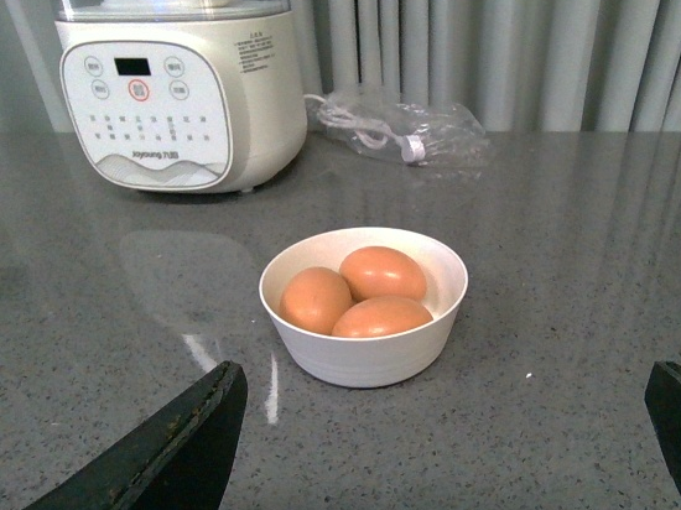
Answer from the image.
Advance the TCP 6.1 centimeters along its approach direction: would it remain short of the bowl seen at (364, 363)? Write 1 for yes and 0 for no.
1
From the wrist camera, does the bowl show up left or right of the gripper?
left
